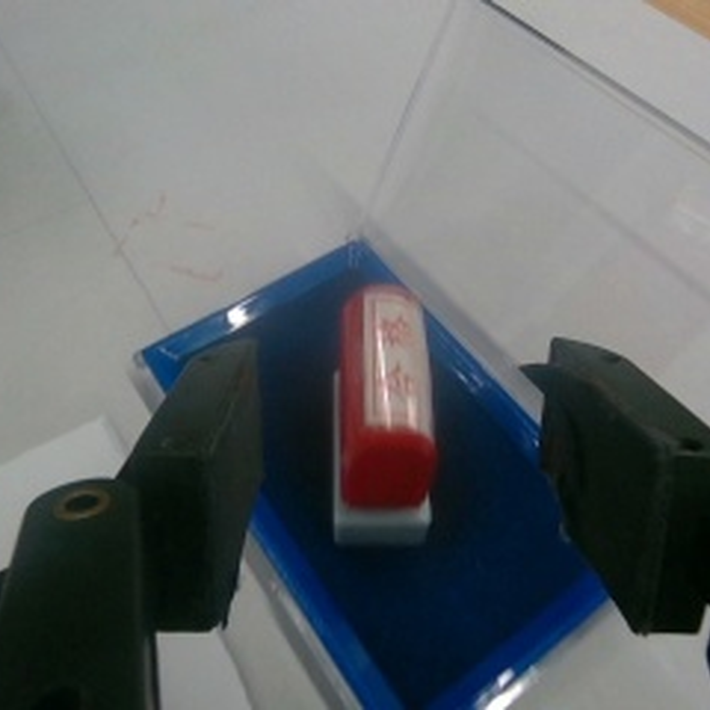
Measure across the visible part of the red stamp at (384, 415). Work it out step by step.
Physical span: about 6.4 cm
Edges: (384, 285), (384, 542)
Span in the image = 542 - 285 = 257 px
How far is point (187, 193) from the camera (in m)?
0.26
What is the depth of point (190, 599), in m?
0.07
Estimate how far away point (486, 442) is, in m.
0.18
